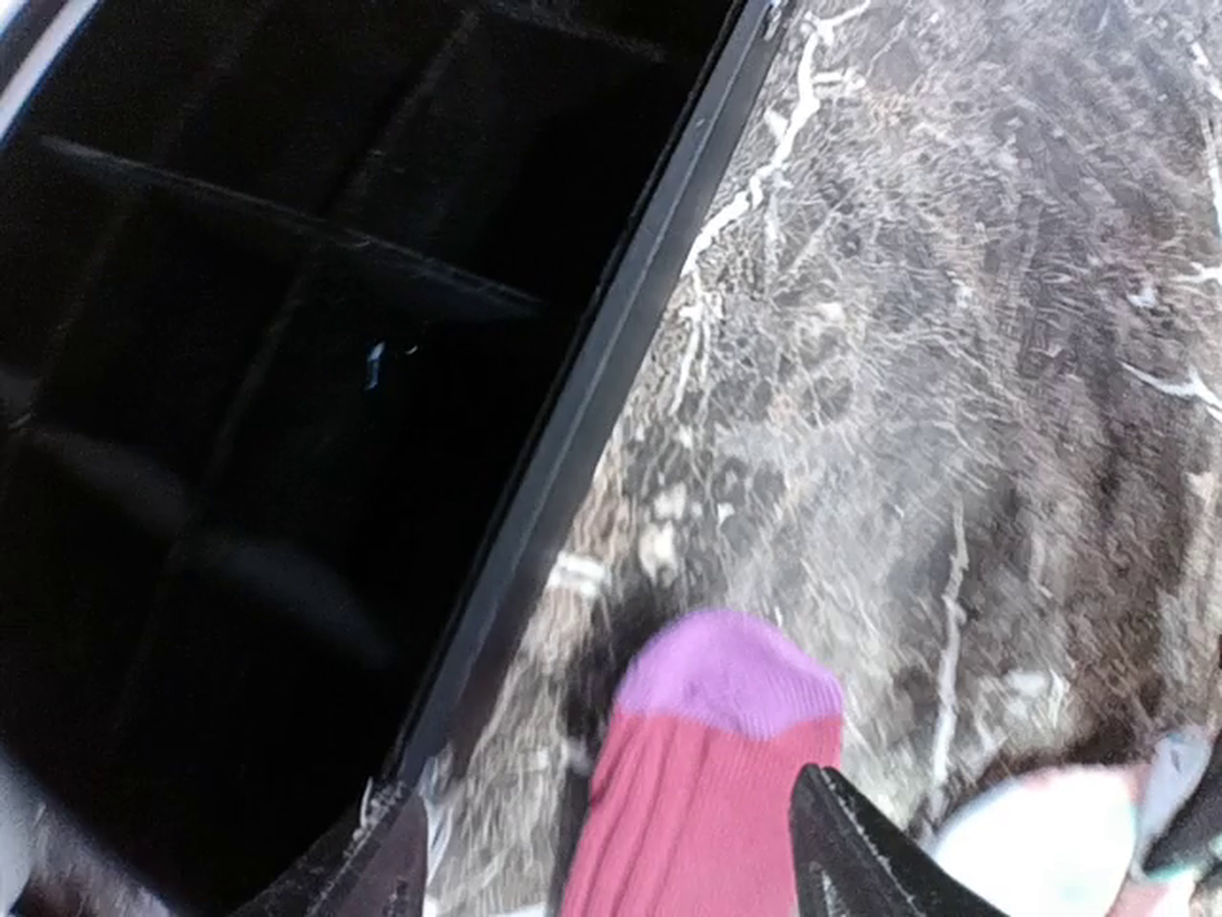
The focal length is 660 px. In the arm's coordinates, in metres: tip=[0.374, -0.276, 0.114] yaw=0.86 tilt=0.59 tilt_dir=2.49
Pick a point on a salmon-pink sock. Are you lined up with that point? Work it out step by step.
Salmon-pink sock: pixel (722, 707)
Where the gripper would land: (621, 708)
Gap right in the image ≈ 0.028 m
Gap up in the image ≈ -0.001 m
Image right, in the arm's axes = (cos(yaw), sin(yaw)) = (cos(0.86), sin(0.86)) = (0.652, 0.758)
Image up, in the arm's axes = (-sin(yaw), cos(yaw)) = (-0.758, 0.652)
Move = gap right × image right + gap up × image up = 0.028 × (0.652, 0.758) + (-0.001) × (-0.758, 0.652) = (0.019, 0.021) m
Target = tip + move = (0.374, -0.276) + (0.019, 0.021) = (0.393, -0.255) m
Length of the move = √(0.019² + 0.021²) = 0.028 m
Lined up (within 0.02 m)? 0.028 ≥ 0.02, so no
